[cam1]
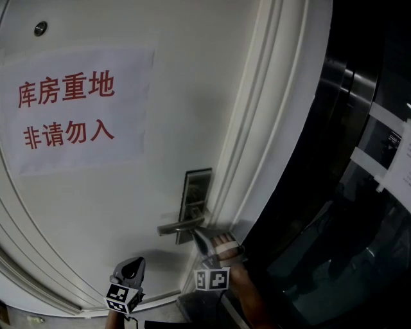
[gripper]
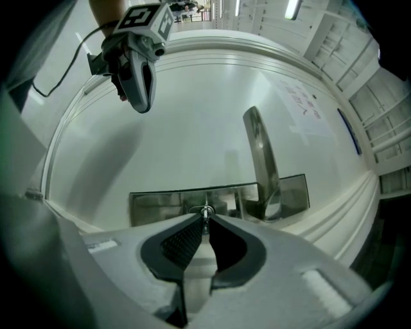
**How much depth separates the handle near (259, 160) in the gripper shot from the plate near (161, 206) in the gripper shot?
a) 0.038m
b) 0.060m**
a)

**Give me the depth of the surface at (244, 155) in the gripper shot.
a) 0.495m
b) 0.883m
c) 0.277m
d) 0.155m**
d)

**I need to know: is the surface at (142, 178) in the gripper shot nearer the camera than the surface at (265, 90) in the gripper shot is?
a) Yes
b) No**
a)

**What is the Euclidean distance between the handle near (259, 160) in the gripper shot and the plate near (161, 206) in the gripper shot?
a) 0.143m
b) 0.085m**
a)

